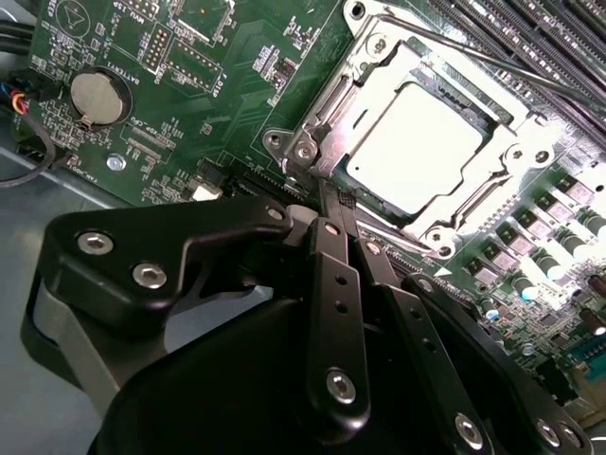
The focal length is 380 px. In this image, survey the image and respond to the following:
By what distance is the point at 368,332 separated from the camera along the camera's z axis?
3.61 inches

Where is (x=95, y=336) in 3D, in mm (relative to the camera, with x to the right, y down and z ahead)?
(-37, 20, 67)

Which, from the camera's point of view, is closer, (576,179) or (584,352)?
(576,179)

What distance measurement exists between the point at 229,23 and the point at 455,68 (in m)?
0.084

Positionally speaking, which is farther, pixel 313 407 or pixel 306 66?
pixel 306 66

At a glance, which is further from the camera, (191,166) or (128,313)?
(191,166)

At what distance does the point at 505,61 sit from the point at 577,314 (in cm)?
13.9

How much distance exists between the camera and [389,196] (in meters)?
0.156

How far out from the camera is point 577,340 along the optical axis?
7.90 inches

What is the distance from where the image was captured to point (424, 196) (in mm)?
156

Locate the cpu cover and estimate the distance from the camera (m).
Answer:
(531, 142), 0.148 m

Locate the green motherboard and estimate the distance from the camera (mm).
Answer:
[171,85], 145 mm

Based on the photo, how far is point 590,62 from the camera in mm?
132

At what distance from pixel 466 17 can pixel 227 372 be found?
0.134 meters

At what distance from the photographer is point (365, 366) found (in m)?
0.070

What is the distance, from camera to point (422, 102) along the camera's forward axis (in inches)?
5.37

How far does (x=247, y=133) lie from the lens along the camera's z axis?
6.03 inches

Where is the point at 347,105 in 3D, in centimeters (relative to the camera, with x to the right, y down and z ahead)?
(1.7, -4.5, 13.9)

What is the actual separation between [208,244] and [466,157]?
0.357 feet
